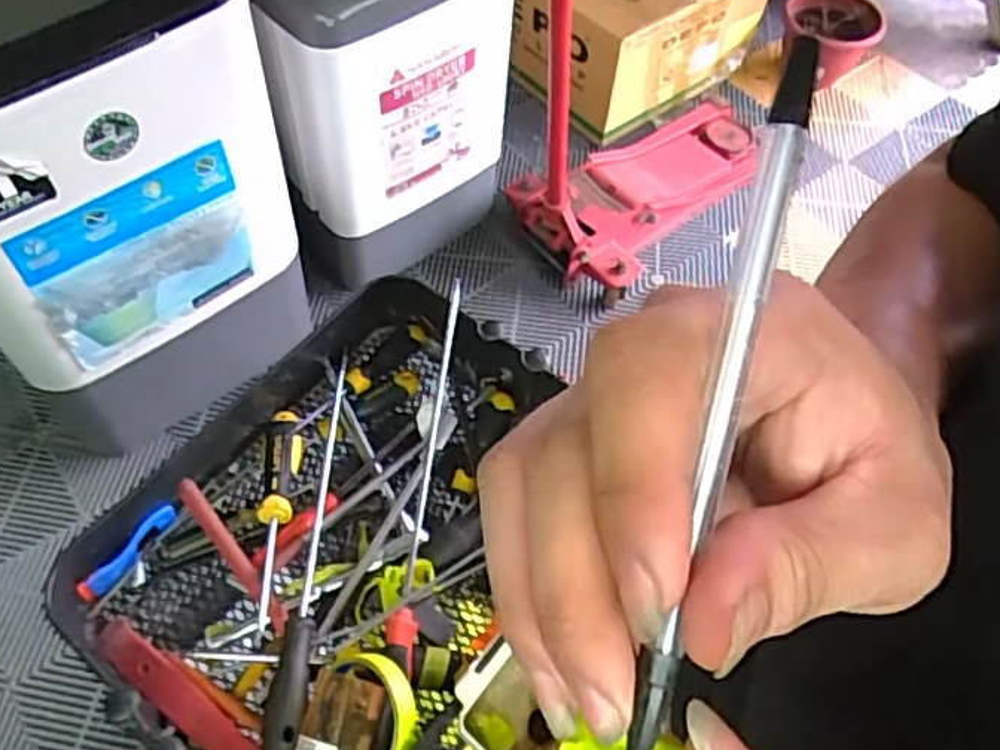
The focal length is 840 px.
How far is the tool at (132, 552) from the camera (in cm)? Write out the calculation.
Opposite edges: (82, 599), (176, 507)
True size across the view ≈ 11.3 cm
Apparent size = sqrt((176 - 82)^2 + (599 - 507)^2) = 132 px
Depth = focal length * true size / apparent size = 840 * 11.3 / 132 = 71.9 cm
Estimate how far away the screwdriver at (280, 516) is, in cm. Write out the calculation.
Opposite edges: (288, 410), (262, 630)
True size across the view ≈ 19.1 cm
Apparent size = sqrt((288 - 262)^2 + (630 - 410)^2) = 222 px
Depth = focal length * true size / apparent size = 840 * 19.1 / 222 = 72.3 cm
